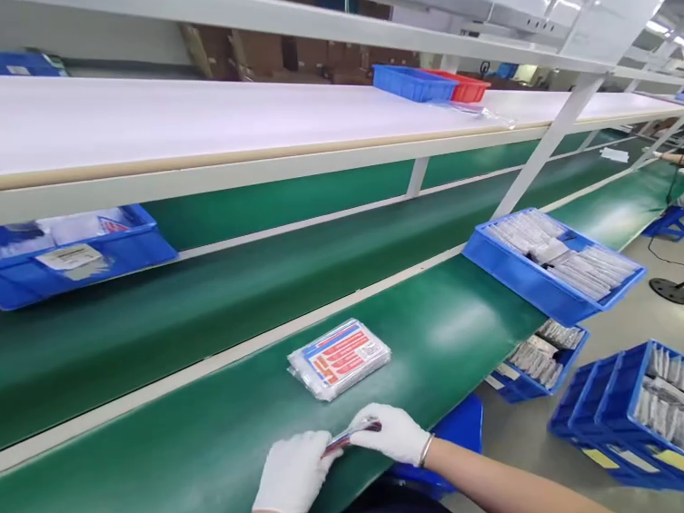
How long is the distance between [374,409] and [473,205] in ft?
4.362

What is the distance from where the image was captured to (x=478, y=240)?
2.888ft

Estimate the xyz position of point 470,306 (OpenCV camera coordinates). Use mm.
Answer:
(383, 201, 816)

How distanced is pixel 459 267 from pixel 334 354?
56.8cm

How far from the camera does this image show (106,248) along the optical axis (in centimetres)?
84.9

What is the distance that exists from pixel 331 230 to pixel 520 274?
68.3 cm

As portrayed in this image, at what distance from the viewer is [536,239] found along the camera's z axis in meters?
0.829

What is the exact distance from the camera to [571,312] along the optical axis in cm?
69.2

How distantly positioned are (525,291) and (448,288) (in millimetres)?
237

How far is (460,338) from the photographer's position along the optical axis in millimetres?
748

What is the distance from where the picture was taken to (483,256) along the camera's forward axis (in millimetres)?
886

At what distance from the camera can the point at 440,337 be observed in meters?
0.757

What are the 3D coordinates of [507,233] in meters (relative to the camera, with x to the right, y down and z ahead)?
(0.521, -0.097, 0.832)

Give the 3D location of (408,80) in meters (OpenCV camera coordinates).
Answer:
(0.150, -0.541, 0.631)

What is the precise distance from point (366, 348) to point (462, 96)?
85.3 cm

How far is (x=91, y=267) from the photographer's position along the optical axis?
2.811ft

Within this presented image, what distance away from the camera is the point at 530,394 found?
108.9 cm
